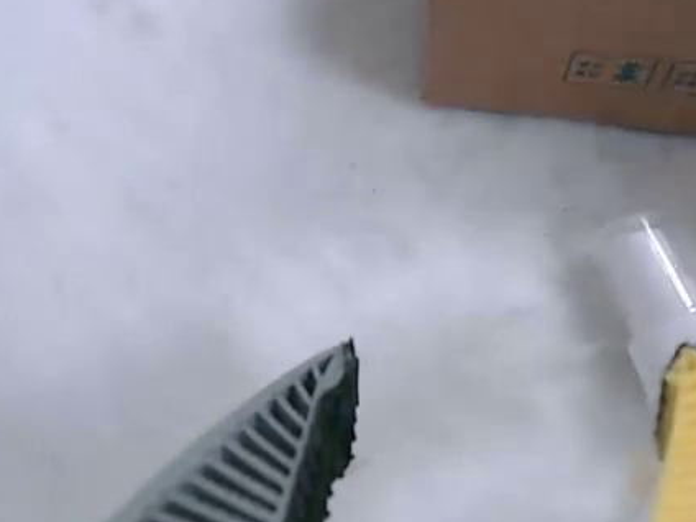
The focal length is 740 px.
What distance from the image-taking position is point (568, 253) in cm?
17.0

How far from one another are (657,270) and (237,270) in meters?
0.097

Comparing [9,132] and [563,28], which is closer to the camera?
[563,28]

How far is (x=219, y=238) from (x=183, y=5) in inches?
2.82

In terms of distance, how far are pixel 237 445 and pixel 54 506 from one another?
0.084 meters

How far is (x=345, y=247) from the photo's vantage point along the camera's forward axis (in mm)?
176

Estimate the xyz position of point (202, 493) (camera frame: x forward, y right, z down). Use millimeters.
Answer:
(91, -17, 27)

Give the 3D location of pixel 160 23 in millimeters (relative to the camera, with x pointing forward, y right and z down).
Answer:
(205, -51, -65)

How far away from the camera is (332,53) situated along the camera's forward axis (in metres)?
0.196

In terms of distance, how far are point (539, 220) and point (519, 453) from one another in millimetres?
54

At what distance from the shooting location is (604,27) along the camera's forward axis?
0.469ft

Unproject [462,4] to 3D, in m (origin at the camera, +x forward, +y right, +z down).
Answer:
(0.144, 0.023, -0.051)

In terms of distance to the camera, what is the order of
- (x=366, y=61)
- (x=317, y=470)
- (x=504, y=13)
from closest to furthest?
(x=317, y=470)
(x=504, y=13)
(x=366, y=61)

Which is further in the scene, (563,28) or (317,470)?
(563,28)

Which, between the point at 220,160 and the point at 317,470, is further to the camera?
the point at 220,160

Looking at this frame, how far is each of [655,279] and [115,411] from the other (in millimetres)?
123

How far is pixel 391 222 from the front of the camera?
0.581 feet

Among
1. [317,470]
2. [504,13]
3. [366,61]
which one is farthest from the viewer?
[366,61]

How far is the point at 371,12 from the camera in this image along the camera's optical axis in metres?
0.199

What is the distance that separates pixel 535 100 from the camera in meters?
0.176

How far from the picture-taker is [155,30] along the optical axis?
204mm

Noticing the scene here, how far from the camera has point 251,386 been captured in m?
0.168

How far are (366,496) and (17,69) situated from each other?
0.470 ft
